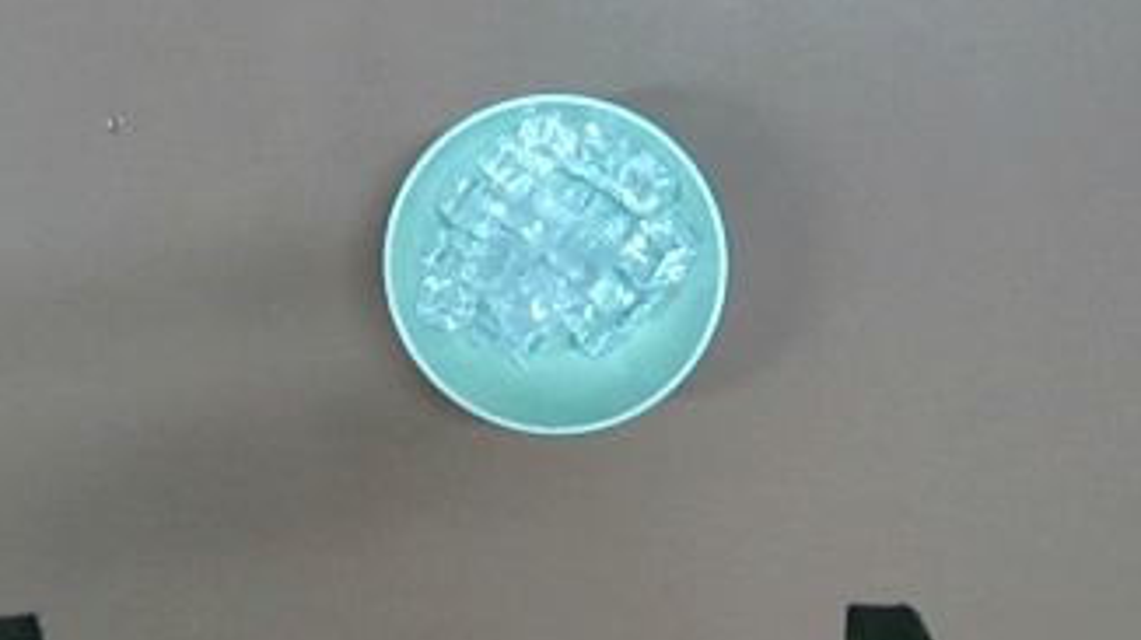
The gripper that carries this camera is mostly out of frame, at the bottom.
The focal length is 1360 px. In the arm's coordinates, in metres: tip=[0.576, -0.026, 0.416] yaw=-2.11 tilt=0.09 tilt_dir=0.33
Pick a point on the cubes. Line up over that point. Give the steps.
Cubes: at (554, 243)
Going straight down, the gripper lands at: (570, 234)
Offset right in the image ≈ -0.007 m
Offset up in the image ≈ -0.003 m
Image right, in the arm's axes = (cos(yaw), sin(yaw)) = (cos(-2.11), sin(-2.11)) = (-0.513, -0.858)
Image up, in the arm's axes = (-sin(yaw), cos(yaw)) = (0.858, -0.513)
Move = offset right × image right + offset up × image up = -0.007 × (-0.513, -0.858) + (-0.003) × (0.858, -0.513) = (0.001, 0.008) m
Target = tip + move = (0.576, -0.026) + (0.001, 0.008) = (0.577, -0.018) m
Length of the move = √(0.001² + 0.008²) = 0.008 m
Lined up to begin with (within 0.02 m)? 0.008 < 0.02, so yes
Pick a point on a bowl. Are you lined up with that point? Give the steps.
Bowl: at (446, 354)
Going straight down, the gripper lands at: (570, 234)
Offset right in the image ≈ -0.050 m
Offset up in the image ≈ -0.046 m
Image right, in the arm's axes = (cos(yaw), sin(yaw)) = (cos(-2.11), sin(-2.11)) = (-0.513, -0.858)
Image up, in the arm's axes = (-sin(yaw), cos(yaw)) = (0.858, -0.513)
Move = offset right × image right + offset up × image up = -0.050 × (-0.513, -0.858) + (-0.046) × (0.858, -0.513) = (-0.014, 0.066) m
Target = tip + move = (0.576, -0.026) + (-0.014, 0.066) = (0.562, 0.040) m
Length of the move = √((-0.014)² + 0.066²) = 0.067 m
Lined up (within 0.02 m)? 0.067 ≥ 0.02, so no
